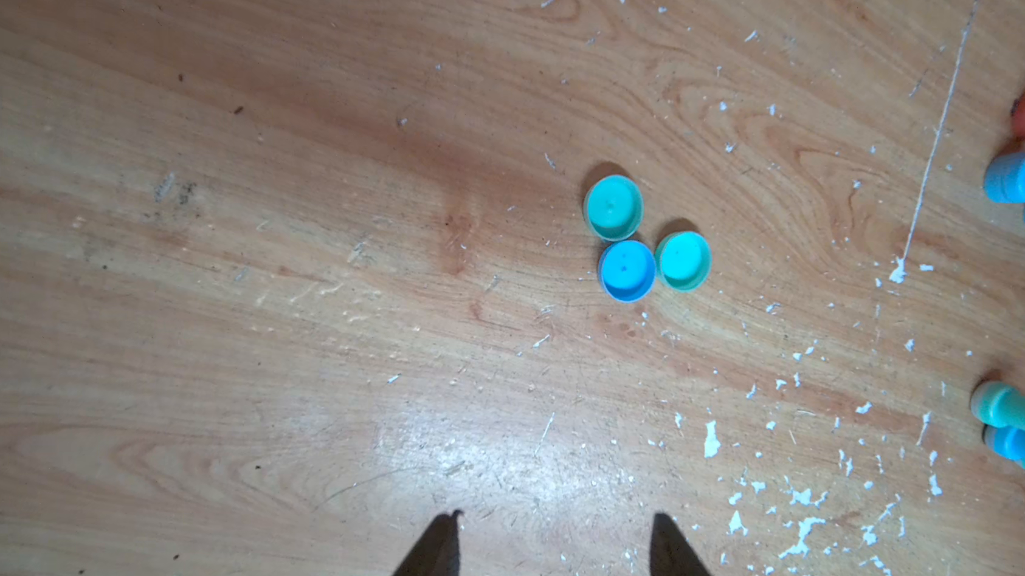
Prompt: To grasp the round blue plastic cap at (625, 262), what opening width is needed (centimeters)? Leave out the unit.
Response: 2.7

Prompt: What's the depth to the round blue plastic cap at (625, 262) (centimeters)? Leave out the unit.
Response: 19.1

